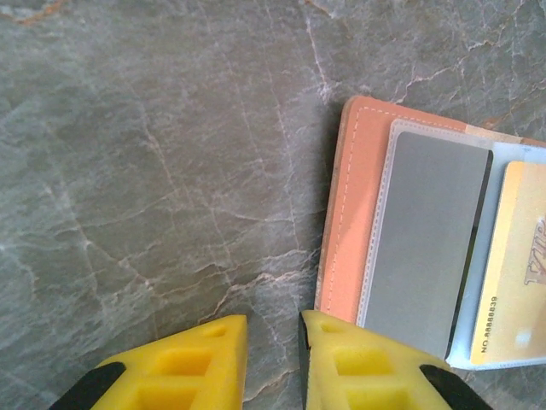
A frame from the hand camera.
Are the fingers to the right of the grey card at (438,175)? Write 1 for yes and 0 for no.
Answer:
0
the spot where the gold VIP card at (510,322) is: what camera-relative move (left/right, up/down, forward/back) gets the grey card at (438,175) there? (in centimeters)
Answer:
4.6 to the right, 6.0 down, 3.0 forward
